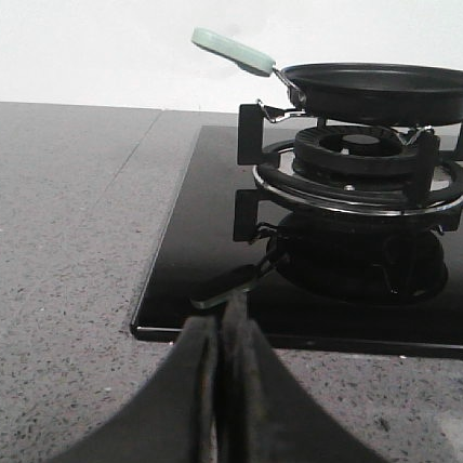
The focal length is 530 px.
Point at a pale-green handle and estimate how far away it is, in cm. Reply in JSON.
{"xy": [251, 60], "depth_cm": 38.4}
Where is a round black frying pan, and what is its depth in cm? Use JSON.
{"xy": [402, 105], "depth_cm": 35.7}
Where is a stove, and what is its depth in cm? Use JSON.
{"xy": [364, 243], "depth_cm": 34.6}
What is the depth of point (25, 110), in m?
0.673
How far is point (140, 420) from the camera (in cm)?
7.5
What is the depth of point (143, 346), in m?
0.245
